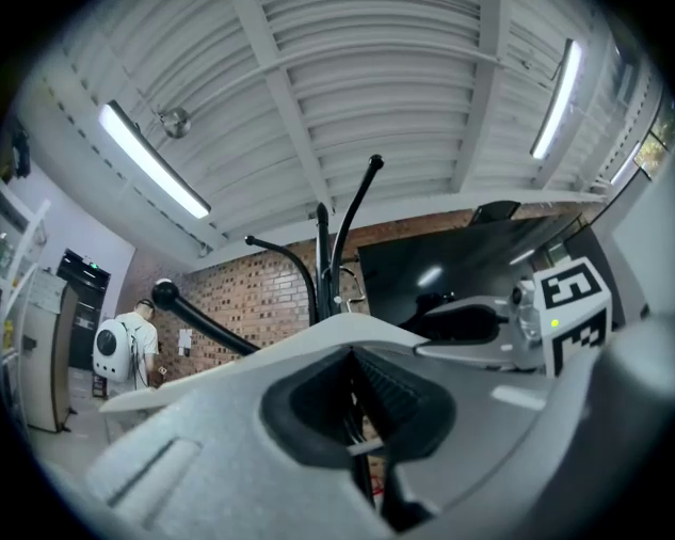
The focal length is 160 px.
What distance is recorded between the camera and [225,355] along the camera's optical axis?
1.181 metres

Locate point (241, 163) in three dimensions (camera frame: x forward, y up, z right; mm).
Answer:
(1134, 921, -841)

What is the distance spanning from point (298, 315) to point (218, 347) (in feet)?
2.914

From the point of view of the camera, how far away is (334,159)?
4.010 feet

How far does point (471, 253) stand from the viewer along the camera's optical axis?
1.069 feet

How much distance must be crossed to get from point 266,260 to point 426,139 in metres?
1.846

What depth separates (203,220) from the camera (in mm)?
1551

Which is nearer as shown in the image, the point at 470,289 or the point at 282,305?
the point at 470,289

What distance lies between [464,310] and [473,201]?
74.65 inches

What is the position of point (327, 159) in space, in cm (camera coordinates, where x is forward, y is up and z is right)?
(121.6, 94.5, -8.6)

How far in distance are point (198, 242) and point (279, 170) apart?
158.1 centimetres

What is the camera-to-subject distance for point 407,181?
4.786 feet

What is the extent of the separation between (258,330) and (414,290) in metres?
1.302

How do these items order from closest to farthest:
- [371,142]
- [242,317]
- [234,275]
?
[371,142] < [242,317] < [234,275]

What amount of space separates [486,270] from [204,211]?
5.429 ft

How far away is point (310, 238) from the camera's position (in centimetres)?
150.0

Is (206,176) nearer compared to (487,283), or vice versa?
(487,283)

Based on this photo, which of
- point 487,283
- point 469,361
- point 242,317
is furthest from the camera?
point 242,317

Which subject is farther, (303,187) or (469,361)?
(303,187)

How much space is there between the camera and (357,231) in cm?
144.3

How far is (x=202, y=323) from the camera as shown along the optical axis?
0.095 m

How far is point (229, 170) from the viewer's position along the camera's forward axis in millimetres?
1156

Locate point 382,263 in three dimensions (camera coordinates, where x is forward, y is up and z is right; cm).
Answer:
(36.3, 1.6, 10.4)
